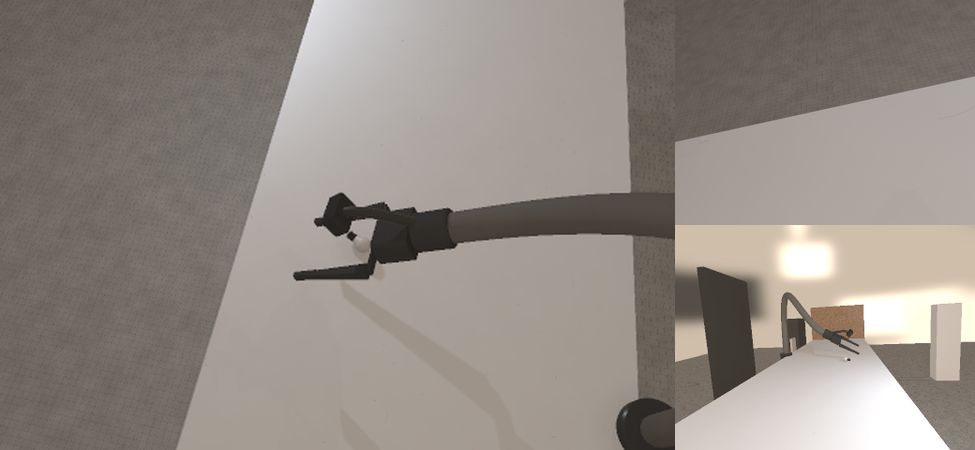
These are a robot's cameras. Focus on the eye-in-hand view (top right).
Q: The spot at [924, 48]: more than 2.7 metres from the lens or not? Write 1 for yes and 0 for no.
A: 0
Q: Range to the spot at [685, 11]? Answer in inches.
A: about 78.3 inches
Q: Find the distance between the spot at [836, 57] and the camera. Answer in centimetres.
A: about 133.3 centimetres
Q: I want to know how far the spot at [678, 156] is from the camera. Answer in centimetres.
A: about 23.4 centimetres
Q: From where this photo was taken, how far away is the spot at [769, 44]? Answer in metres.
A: about 1.521 metres
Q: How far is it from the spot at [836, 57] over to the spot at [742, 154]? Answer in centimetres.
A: about 114.2 centimetres
